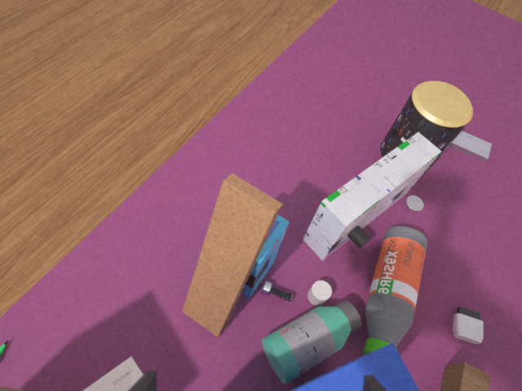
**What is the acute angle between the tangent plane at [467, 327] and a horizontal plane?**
0°

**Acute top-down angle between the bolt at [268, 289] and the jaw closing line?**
20°

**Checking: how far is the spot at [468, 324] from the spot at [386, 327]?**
11.1 cm

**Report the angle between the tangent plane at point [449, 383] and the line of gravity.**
0°

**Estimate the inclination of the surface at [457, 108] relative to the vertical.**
90°

